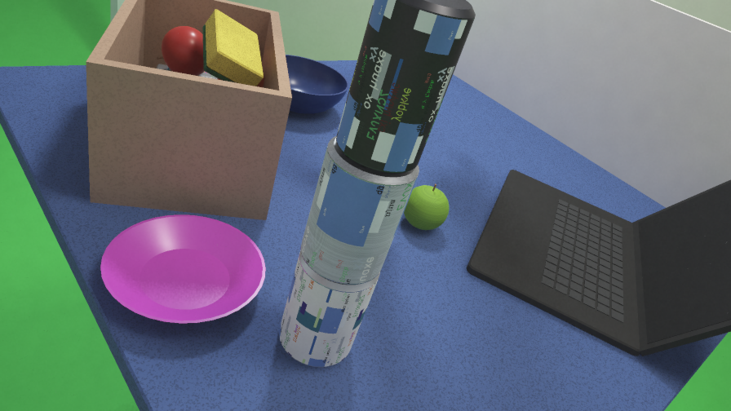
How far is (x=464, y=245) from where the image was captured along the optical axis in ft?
2.38

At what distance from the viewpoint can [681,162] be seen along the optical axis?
3.238 ft

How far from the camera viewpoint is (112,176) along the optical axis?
0.57m

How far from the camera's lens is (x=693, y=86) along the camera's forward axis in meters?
0.95

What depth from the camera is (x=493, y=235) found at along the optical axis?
745 millimetres

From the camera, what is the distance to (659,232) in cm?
81.7

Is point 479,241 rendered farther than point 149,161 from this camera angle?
Yes

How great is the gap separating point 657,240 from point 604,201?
0.586 ft

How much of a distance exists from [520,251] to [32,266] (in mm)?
1542

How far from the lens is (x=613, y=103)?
3.475 feet

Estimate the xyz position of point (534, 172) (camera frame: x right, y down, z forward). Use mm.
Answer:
(324, -63, 988)

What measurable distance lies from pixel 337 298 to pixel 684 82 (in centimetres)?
86.2

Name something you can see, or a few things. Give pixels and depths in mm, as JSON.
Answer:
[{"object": "sponge", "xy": [231, 50], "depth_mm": 619}, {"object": "plate", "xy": [183, 268], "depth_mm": 541}, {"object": "can", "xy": [322, 316], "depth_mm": 449}]

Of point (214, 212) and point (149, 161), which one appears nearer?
point (149, 161)

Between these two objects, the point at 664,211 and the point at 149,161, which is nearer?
the point at 149,161

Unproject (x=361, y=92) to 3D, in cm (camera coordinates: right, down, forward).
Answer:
(-0.3, -7.7, 35.0)

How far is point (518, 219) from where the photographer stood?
31.52 inches

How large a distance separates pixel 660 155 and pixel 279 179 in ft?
2.48
